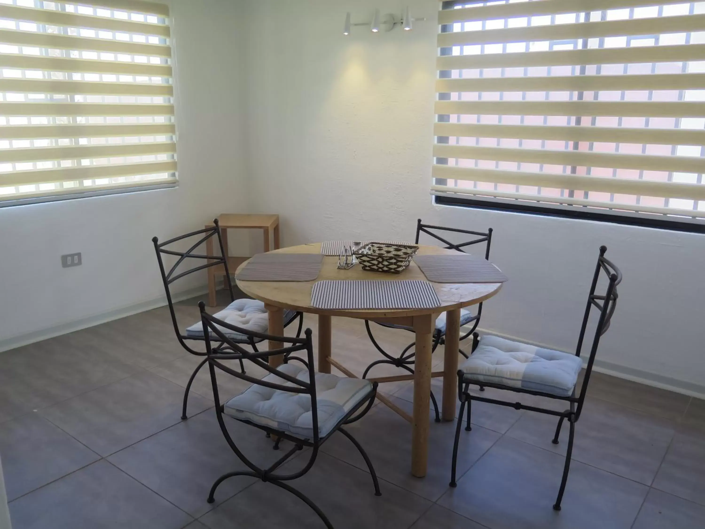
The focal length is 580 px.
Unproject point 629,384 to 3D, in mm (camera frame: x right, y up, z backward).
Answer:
(1534, -663, -3195)

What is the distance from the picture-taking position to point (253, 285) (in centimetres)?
236

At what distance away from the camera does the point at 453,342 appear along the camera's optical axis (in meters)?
2.69

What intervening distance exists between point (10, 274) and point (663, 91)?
3.81m

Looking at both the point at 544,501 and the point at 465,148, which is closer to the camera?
the point at 544,501

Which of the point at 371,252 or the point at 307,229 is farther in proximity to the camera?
the point at 307,229

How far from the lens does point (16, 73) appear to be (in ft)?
11.3

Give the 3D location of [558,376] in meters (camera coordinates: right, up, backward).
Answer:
(0.77, -0.42, -2.17)

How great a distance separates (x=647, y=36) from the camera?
297 cm

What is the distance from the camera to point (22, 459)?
7.94ft

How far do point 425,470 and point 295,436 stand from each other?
0.70 m

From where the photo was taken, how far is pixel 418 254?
2.90 metres

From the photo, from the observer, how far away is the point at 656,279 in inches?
123

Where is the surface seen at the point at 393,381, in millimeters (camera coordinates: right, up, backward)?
(200, -564, -2785)

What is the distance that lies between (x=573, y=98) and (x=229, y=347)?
2.31 metres

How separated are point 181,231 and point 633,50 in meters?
3.23

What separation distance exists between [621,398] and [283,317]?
1.84m

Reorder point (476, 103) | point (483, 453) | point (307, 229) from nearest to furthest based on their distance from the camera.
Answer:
point (483, 453) → point (476, 103) → point (307, 229)

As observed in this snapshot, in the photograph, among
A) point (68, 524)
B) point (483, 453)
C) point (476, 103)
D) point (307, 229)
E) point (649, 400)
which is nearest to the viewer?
point (68, 524)

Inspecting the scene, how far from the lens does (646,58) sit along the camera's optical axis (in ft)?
9.70

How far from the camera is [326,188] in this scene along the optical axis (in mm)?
4406

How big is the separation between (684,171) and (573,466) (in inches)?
63.3
